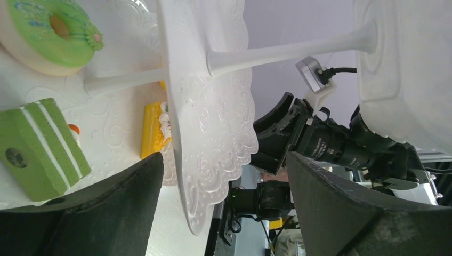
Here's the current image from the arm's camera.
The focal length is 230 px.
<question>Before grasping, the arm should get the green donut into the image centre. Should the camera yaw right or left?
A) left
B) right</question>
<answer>A)</answer>
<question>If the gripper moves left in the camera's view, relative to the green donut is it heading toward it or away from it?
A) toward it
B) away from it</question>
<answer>A)</answer>
